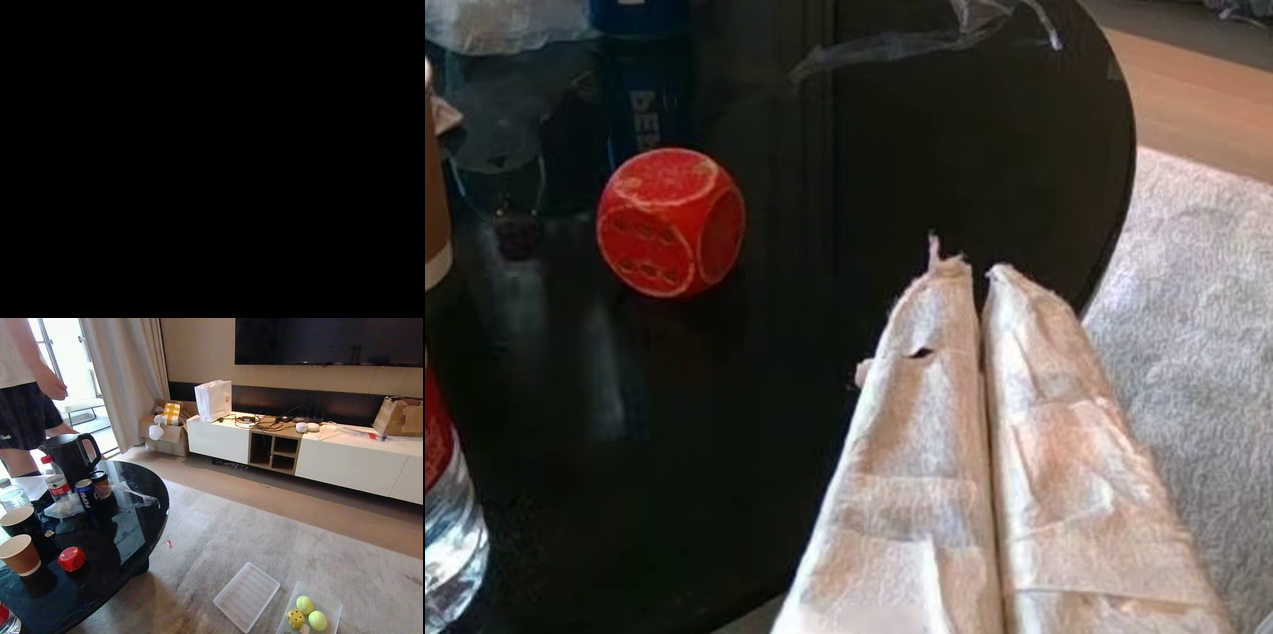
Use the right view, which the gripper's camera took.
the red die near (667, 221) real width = 6.5 centimetres
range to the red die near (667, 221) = 45.7 centimetres
